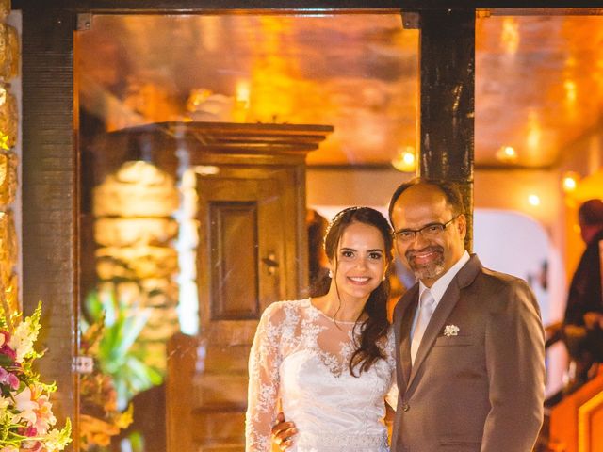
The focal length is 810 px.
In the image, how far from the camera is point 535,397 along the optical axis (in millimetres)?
2402

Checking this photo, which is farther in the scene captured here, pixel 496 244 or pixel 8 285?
pixel 496 244

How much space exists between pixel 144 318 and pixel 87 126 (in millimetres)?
898

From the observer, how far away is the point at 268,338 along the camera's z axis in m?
2.98

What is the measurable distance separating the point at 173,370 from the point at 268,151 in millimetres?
1085

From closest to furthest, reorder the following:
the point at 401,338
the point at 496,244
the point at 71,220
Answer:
the point at 401,338
the point at 71,220
the point at 496,244

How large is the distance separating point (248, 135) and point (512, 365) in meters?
1.73

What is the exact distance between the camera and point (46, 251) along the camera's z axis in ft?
10.8

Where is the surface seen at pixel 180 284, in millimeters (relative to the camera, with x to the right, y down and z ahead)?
(-551, 268, 3678)

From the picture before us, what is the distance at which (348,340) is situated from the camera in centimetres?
299

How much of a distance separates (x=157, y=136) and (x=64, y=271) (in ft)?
2.50

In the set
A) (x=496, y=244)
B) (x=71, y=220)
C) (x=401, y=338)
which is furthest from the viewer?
(x=496, y=244)

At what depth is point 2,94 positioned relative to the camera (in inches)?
124

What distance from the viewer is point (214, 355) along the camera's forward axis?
3645 millimetres

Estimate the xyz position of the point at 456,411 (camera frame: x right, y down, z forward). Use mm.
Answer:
(484, 578, 2521)

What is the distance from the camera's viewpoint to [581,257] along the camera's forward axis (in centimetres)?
482

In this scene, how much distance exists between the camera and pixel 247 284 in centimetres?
361

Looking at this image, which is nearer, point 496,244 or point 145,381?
point 145,381

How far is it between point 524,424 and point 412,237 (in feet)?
2.30

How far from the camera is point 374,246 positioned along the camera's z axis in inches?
115

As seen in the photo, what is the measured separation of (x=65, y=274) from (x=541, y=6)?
223 centimetres

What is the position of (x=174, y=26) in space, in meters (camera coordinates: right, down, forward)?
(-0.54, -0.85, 3.44)
